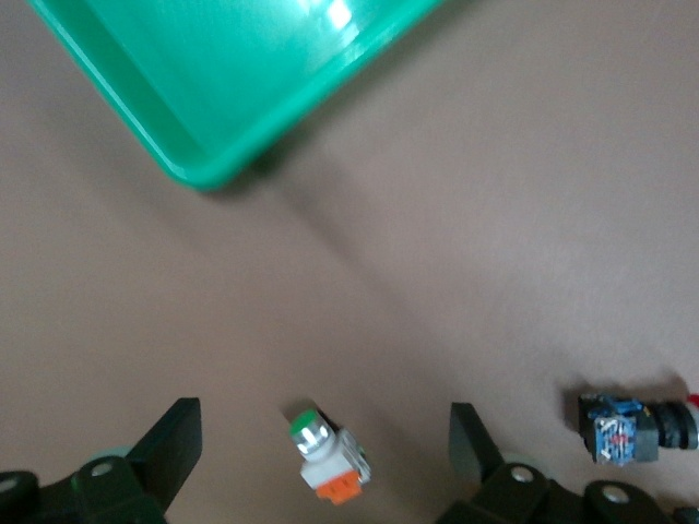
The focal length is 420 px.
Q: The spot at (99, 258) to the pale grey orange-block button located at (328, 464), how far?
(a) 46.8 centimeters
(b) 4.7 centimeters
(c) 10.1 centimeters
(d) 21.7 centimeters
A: d
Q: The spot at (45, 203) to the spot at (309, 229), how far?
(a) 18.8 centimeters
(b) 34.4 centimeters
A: a
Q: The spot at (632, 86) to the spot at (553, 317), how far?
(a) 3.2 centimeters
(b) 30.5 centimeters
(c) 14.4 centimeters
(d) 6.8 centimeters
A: c
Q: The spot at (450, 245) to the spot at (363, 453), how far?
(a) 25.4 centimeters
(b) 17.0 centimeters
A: b
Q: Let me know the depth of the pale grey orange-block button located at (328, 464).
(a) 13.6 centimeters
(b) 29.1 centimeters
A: b
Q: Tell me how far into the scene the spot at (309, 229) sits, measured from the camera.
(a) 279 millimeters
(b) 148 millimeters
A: a
